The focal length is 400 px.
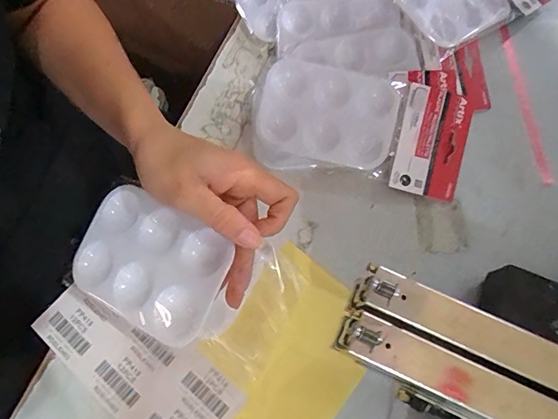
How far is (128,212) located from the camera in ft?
0.982

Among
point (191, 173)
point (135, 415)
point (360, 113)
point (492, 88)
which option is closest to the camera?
point (191, 173)

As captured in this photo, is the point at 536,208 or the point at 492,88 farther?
the point at 492,88

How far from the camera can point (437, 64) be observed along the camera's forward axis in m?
0.380

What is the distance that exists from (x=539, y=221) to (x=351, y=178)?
6.90 inches

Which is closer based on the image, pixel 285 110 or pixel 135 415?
pixel 135 415

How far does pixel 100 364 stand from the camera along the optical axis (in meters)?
0.327

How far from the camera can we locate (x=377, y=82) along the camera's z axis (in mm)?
377

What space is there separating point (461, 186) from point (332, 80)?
6.32 inches

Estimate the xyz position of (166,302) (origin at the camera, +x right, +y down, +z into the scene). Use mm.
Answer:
(-76, 63, 267)

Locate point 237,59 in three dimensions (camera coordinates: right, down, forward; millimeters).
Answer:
(-45, -163, 429)

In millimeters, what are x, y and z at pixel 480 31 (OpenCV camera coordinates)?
(201, -178, 394)

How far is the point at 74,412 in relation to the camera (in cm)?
31.6

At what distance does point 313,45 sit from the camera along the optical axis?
40.0 centimetres

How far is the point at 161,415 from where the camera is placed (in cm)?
31.4

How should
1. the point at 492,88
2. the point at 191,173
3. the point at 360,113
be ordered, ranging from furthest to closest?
the point at 492,88
the point at 360,113
the point at 191,173

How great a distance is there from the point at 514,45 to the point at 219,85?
0.320m

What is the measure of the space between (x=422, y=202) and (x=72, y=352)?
1.088ft

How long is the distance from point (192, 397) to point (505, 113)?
15.72 inches

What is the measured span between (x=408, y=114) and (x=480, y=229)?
0.125 meters

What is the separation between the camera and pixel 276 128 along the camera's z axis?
371 millimetres

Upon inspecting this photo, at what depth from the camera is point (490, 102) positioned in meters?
0.402
